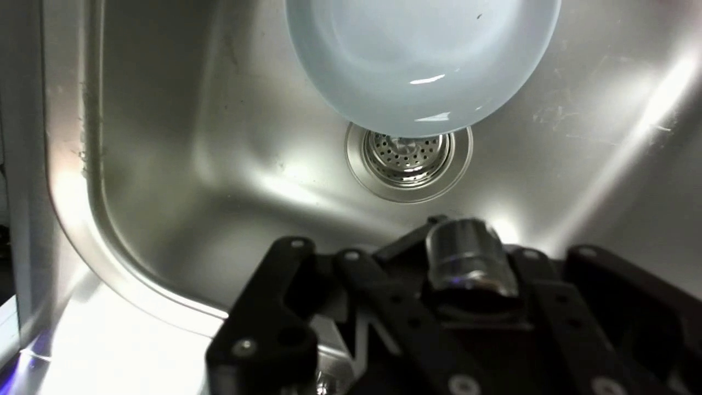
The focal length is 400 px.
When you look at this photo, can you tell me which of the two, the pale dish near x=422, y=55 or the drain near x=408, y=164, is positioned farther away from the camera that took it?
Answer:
the drain
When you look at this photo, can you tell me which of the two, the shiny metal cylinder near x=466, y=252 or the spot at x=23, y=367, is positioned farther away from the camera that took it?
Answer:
the spot at x=23, y=367
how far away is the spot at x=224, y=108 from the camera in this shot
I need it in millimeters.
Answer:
373 mm
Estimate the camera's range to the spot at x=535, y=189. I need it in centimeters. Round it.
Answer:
40 cm
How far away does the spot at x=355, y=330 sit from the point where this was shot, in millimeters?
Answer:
112 mm
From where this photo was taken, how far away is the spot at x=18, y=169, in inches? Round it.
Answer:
10 in
